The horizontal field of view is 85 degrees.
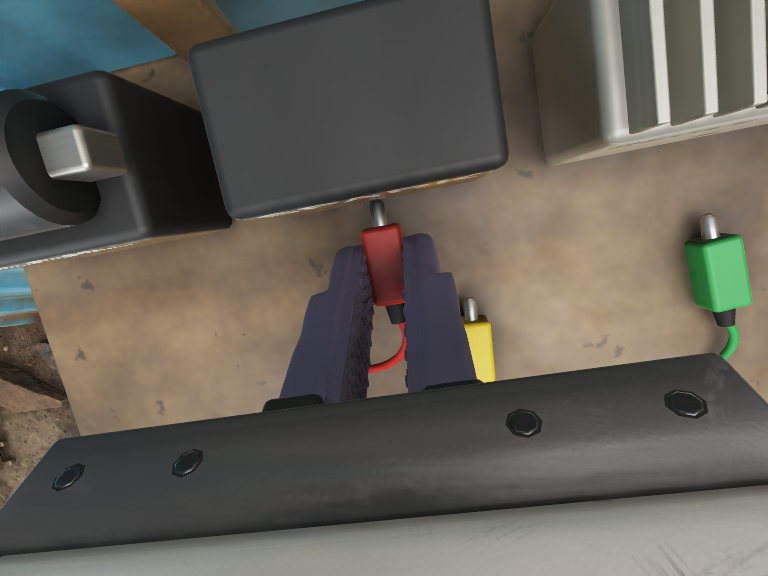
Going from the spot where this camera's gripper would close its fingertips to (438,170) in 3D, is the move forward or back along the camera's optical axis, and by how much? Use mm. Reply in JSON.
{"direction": "back", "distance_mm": 38}

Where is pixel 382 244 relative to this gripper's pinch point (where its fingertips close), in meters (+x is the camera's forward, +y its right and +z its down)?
(-0.009, -0.002, -0.006)

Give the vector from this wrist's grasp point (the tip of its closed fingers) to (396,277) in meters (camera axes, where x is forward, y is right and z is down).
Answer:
(-0.008, 0.003, 0.005)

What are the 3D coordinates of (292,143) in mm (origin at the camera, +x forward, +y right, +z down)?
(117, -26, -40)

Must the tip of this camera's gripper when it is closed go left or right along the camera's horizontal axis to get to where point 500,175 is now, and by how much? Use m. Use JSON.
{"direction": "right", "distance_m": 0.046}

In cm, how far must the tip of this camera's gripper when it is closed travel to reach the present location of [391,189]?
3.8

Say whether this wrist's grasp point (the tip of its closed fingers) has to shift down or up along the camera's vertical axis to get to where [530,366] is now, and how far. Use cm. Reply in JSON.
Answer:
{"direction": "down", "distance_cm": 4.3}

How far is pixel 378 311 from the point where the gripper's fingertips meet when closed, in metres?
0.039

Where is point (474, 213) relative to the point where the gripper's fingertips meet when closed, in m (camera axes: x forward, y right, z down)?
(0.021, 0.036, -0.022)

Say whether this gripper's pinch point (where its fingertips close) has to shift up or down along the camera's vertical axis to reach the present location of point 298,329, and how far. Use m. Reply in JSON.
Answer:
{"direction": "down", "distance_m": 0.028}

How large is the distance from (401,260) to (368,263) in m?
0.012

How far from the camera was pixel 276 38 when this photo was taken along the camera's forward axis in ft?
0.367

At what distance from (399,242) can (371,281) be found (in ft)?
0.055

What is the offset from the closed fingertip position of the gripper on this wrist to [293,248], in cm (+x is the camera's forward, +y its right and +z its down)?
(3.2, -4.2, -0.9)

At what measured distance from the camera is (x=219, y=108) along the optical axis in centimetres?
11.7

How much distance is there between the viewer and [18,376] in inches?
46.17

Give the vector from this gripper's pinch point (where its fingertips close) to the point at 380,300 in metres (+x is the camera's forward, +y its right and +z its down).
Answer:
(-0.006, -0.003, 0.013)

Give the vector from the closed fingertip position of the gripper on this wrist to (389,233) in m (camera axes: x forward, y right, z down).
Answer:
(-0.010, 0.000, -0.010)

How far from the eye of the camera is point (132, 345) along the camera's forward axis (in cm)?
20.1

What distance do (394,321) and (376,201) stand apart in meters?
0.043
